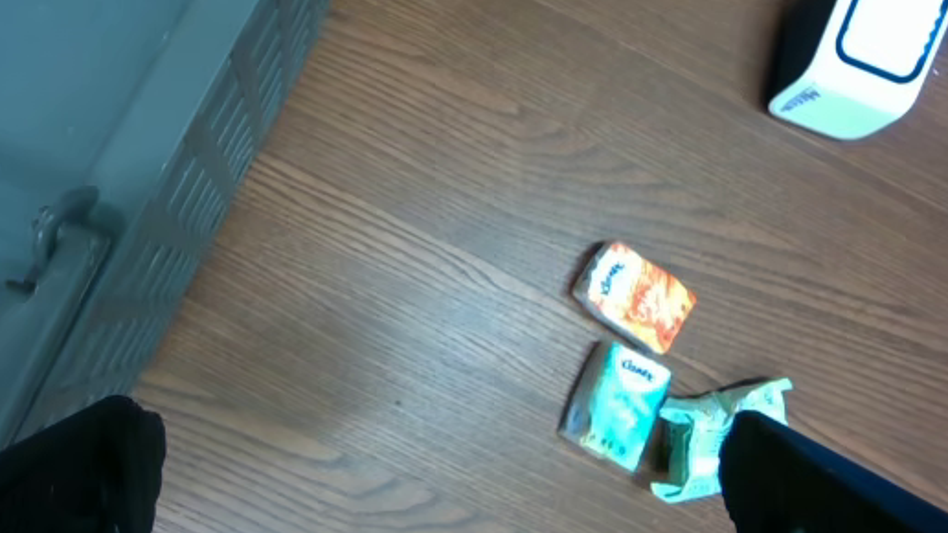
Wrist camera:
Please, the length of the snack bag @ x=629, y=293? Report lengths in cm. Answer: 7.7 centimetres.
How wide should I open the fingers to get around the snack bag @ x=629, y=293? Report lengths in cm. Answer: 5.4 centimetres.
